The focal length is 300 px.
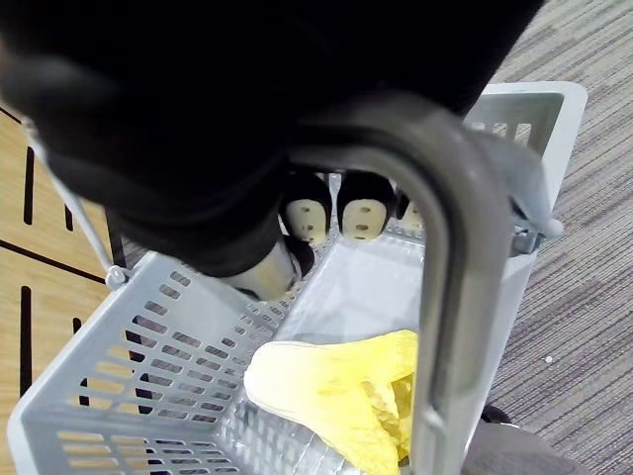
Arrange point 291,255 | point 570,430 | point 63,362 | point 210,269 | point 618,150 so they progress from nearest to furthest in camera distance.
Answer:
point 210,269, point 291,255, point 63,362, point 570,430, point 618,150

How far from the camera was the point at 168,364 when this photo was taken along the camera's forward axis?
0.283 meters

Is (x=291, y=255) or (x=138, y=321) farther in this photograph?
(x=138, y=321)

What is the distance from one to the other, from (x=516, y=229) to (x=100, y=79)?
0.157 meters

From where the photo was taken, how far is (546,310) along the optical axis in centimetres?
49.6

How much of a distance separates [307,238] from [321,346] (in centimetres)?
24.4

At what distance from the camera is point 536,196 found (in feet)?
0.334

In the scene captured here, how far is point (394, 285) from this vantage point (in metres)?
0.342

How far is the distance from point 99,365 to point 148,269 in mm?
83

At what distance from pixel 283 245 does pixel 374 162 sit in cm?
4.4

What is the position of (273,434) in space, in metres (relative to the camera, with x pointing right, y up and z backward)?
(-0.040, -0.204, -0.325)

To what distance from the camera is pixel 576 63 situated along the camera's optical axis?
715 mm

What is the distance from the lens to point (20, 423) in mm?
191

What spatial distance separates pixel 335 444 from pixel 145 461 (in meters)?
0.163

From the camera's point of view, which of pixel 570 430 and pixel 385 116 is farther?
pixel 570 430

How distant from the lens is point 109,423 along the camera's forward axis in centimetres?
24.1

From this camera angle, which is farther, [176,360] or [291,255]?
[176,360]

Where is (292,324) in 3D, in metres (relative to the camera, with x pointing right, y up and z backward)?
(-0.022, -0.096, -0.380)

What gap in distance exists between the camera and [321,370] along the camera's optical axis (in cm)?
31.4

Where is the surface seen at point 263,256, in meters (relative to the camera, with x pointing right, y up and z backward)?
(-0.013, -0.002, -0.085)

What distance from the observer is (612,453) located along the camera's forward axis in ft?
1.315

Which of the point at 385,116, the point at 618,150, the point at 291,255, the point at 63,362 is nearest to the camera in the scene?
the point at 385,116

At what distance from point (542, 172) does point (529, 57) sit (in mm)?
932
